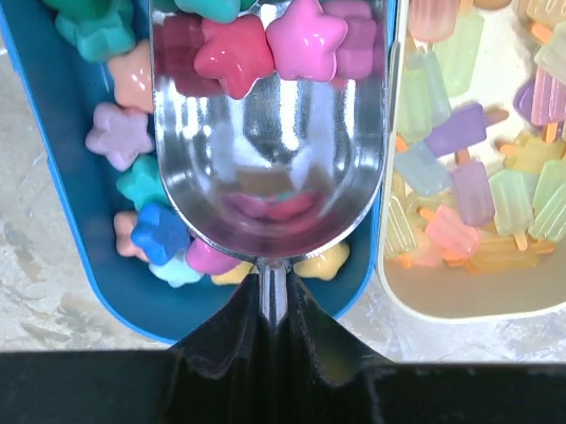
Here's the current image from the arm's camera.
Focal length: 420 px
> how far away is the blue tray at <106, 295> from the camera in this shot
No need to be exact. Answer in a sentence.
The estimated depth of the blue tray at <106, 295> from the camera is 148 mm.
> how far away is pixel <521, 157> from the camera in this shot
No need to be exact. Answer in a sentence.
The estimated depth of pixel <521, 157> from the camera is 172 mm.
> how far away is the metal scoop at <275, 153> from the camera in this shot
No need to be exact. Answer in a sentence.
The estimated depth of the metal scoop at <275, 153> from the camera is 119 mm.
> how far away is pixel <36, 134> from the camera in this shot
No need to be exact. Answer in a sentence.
The estimated depth of pixel <36, 134> from the camera is 161 mm.
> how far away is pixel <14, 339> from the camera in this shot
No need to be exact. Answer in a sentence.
The estimated depth of pixel <14, 339> from the camera is 208 mm.
